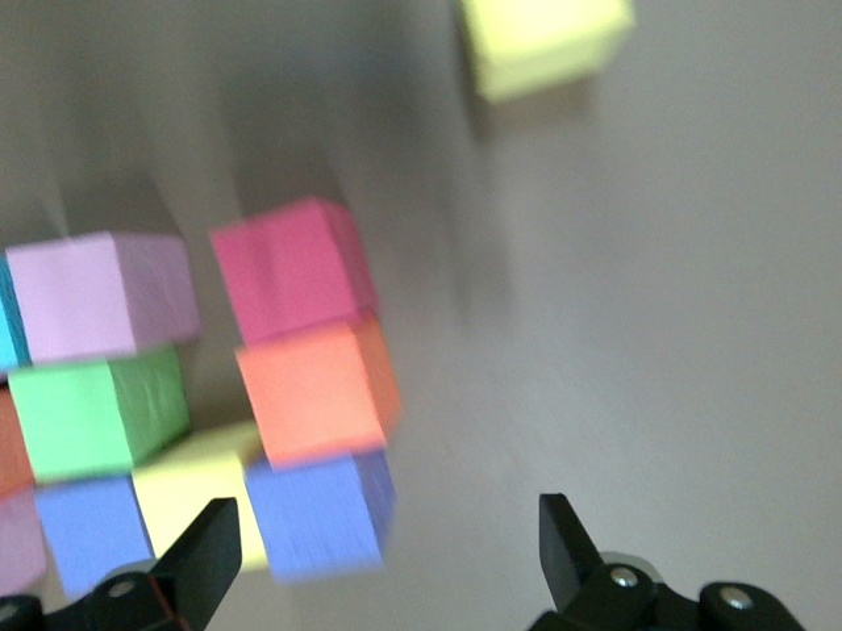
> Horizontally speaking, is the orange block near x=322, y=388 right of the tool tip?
No
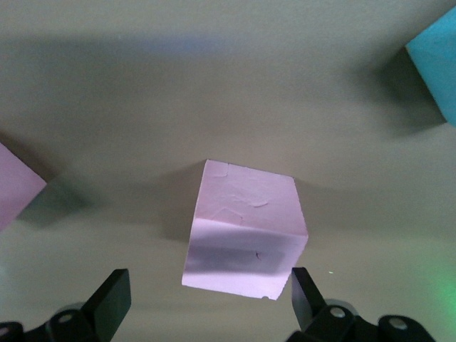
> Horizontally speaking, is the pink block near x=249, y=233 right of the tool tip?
Yes
